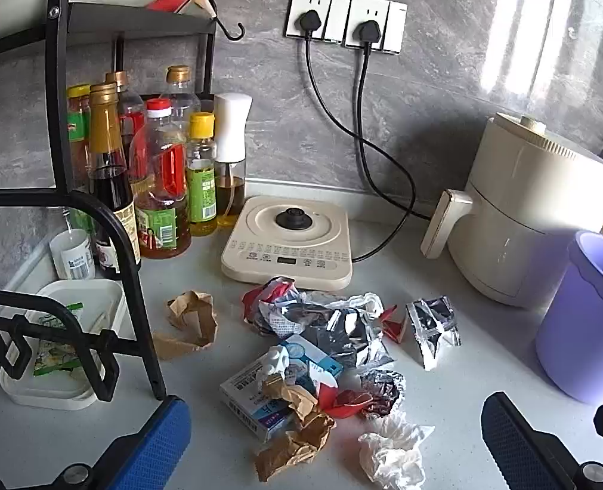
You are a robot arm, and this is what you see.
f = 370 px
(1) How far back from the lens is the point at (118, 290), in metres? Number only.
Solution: 0.404
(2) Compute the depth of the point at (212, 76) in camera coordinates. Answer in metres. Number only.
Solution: 0.543
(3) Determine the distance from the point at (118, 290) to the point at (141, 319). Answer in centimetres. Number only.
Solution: 18.2
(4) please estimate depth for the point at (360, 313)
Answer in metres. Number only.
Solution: 0.373
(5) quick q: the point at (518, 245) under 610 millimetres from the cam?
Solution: yes
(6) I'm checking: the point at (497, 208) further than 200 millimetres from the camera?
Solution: yes
